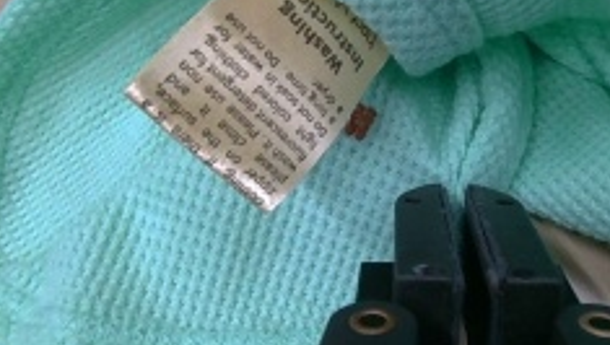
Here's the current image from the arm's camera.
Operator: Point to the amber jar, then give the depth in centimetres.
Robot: I'd need a view that shows the amber jar, and this one doesn't.
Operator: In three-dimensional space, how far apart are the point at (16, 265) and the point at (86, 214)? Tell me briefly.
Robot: Around 1.8cm, point to point.
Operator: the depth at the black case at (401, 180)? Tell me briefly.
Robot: The camera can't see the black case from here.
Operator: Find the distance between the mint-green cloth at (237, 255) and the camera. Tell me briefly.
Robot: Roughly 10.3cm from the viewpoint.
